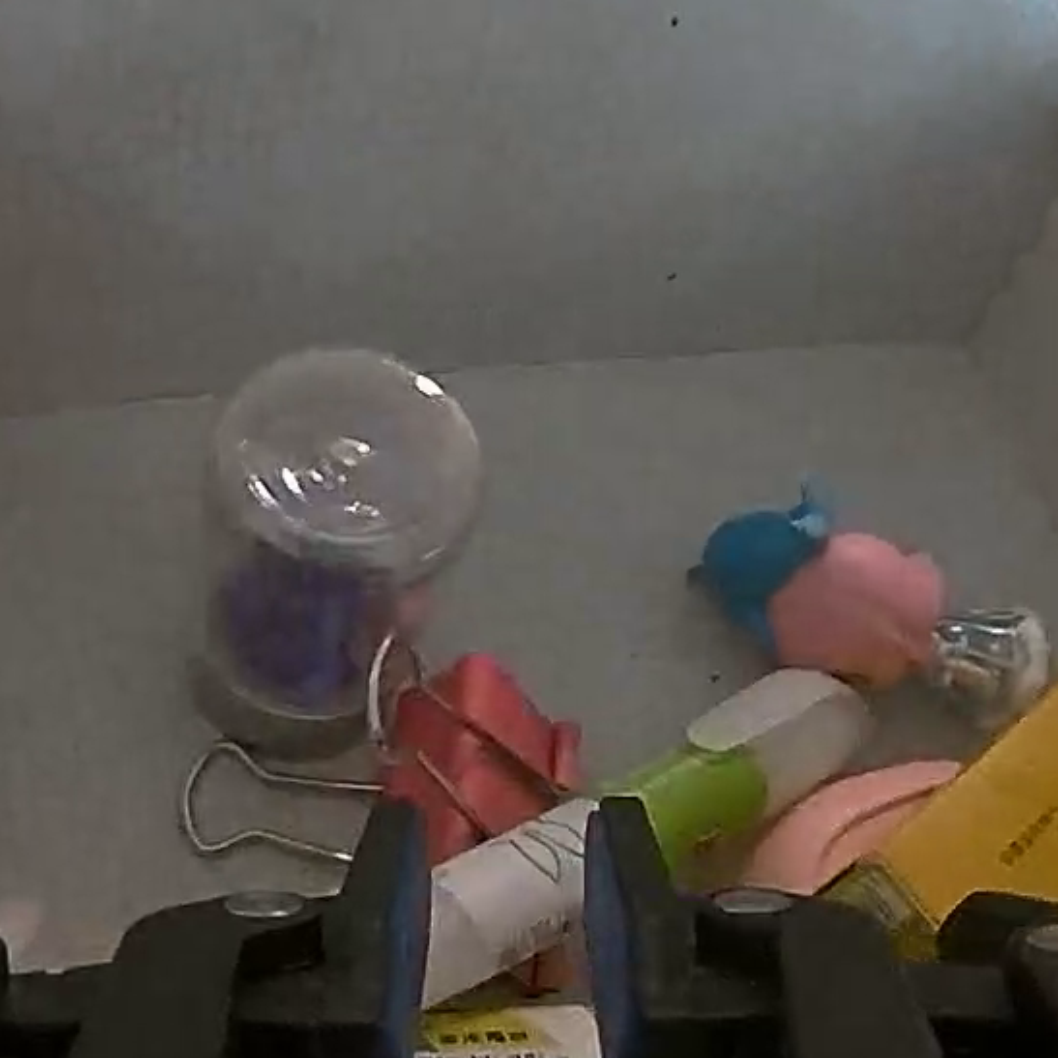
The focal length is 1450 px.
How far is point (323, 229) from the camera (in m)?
0.265
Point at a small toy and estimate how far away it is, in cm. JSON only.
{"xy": [861, 608], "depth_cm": 26.5}
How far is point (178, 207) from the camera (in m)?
0.250
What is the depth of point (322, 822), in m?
0.247
